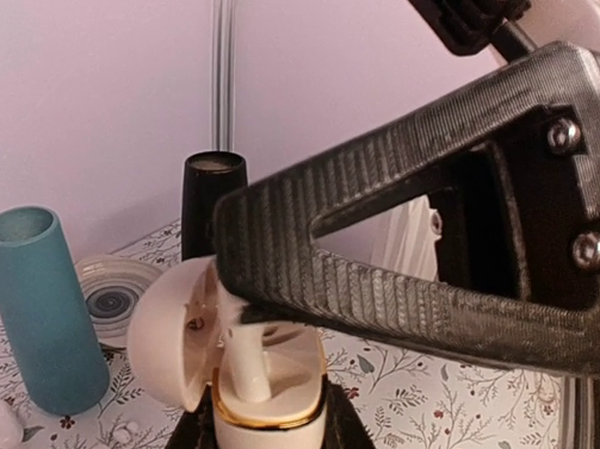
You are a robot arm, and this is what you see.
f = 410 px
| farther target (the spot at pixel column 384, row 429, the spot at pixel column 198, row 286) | The spot at pixel column 384, row 429 |
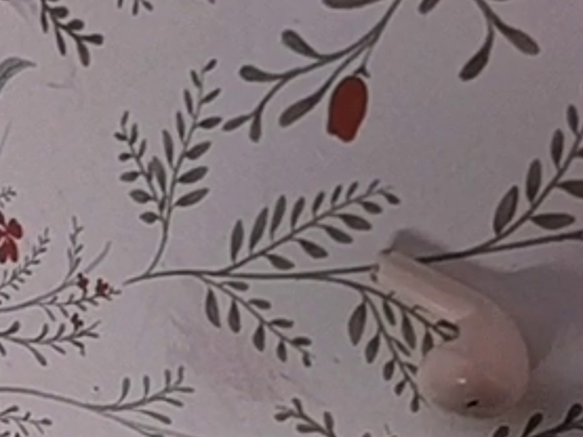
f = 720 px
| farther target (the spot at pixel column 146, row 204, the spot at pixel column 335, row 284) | The spot at pixel column 146, row 204 |
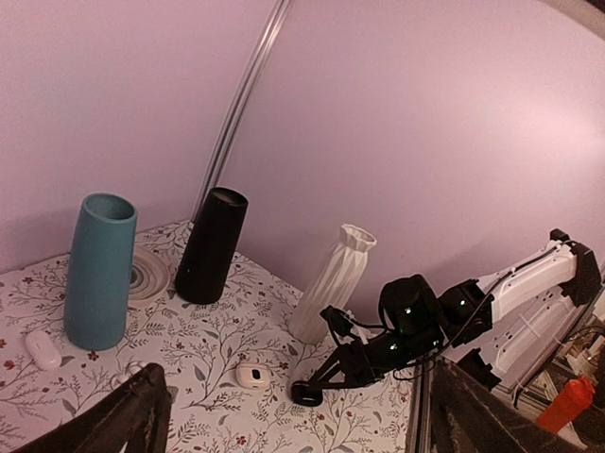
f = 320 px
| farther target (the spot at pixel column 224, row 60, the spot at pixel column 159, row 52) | The spot at pixel column 224, row 60 |
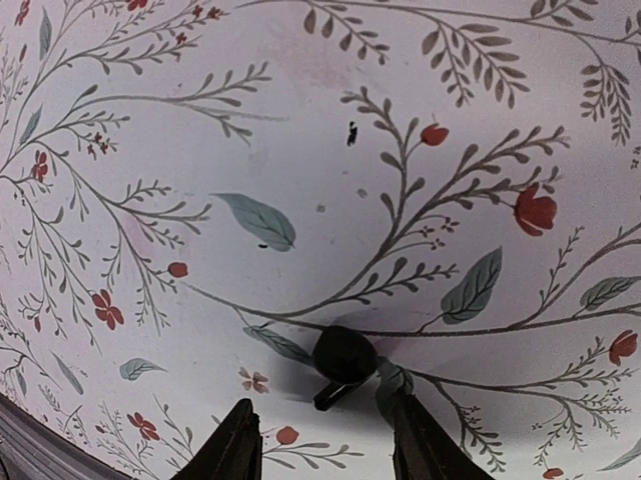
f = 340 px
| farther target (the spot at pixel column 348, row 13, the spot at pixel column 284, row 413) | The spot at pixel column 284, row 413 |
